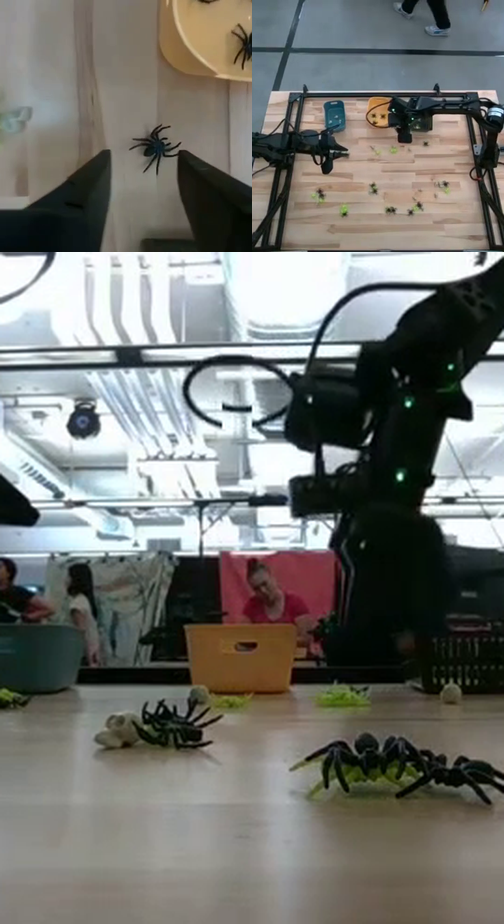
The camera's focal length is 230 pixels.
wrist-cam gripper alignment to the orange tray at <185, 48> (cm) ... right by 1.6 / up by 5.1
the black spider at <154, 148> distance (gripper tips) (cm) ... 5.2
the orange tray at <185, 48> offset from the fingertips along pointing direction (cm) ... 1.2
